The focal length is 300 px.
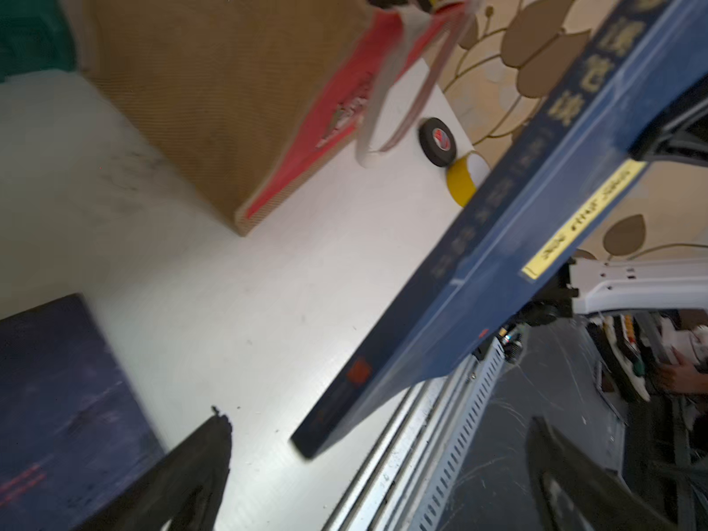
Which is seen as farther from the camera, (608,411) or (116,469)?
(608,411)

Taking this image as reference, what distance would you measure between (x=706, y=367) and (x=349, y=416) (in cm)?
152.9

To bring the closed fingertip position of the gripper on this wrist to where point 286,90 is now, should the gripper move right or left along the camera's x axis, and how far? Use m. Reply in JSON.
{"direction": "left", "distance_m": 0.052}

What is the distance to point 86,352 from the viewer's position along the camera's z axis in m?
0.22

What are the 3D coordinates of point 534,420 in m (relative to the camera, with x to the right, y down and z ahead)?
(0.056, 0.045, 0.086)

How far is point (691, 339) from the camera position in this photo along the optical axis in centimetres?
92.5

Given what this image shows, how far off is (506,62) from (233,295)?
25.93 inches

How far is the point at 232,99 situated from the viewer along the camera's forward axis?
0.25 m

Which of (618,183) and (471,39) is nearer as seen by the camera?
(618,183)

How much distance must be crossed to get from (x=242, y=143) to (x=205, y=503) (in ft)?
0.82

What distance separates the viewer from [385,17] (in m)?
0.15

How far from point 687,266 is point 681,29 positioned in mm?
412

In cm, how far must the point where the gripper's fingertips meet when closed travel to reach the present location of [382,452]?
30.0

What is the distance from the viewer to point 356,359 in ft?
0.31

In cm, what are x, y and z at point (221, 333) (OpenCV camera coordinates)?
(-12.6, 6.2, 29.7)

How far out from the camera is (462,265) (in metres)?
0.08

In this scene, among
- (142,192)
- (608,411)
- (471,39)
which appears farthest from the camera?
(608,411)

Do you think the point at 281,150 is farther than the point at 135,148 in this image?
No

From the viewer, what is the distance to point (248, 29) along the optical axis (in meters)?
0.20

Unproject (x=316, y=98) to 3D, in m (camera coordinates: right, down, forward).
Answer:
(-0.022, -0.094, 0.181)

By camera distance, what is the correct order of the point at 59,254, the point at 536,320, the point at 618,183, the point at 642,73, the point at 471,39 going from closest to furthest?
the point at 642,73 < the point at 618,183 < the point at 59,254 < the point at 536,320 < the point at 471,39

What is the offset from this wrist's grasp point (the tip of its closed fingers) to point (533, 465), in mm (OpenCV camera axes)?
(46, 6, -10)

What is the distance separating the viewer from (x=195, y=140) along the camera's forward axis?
289mm

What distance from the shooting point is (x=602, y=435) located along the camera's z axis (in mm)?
625

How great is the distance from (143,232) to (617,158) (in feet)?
1.13

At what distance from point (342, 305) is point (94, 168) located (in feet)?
0.87

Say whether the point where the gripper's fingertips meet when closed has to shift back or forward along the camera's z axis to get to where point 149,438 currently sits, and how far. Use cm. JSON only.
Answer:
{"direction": "forward", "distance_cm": 13.2}
